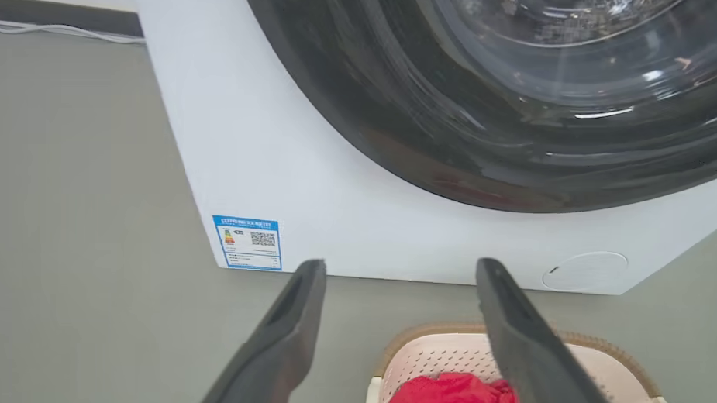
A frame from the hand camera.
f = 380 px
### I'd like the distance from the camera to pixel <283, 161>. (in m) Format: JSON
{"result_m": 0.335}

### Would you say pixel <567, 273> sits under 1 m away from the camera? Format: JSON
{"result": true}

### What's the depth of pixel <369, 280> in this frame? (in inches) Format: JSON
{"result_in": 20.1}

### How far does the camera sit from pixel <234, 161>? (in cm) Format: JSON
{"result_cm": 34.2}

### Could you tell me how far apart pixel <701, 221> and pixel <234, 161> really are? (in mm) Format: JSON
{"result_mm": 482}

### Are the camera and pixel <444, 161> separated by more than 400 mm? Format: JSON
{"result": false}

